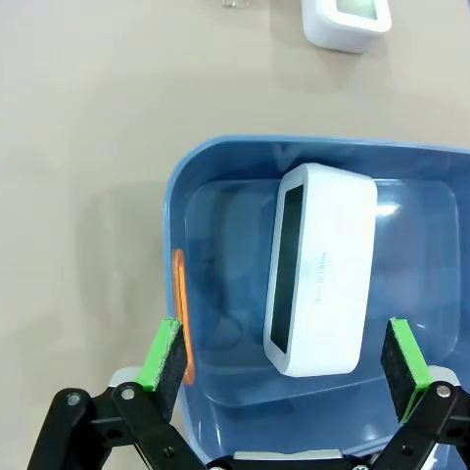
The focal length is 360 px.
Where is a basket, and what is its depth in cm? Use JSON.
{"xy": [347, 152], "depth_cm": 21.6}
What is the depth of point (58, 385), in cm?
24.0
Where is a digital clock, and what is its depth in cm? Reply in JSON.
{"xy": [318, 269], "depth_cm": 20.4}
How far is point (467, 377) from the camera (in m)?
0.274
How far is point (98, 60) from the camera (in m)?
0.249
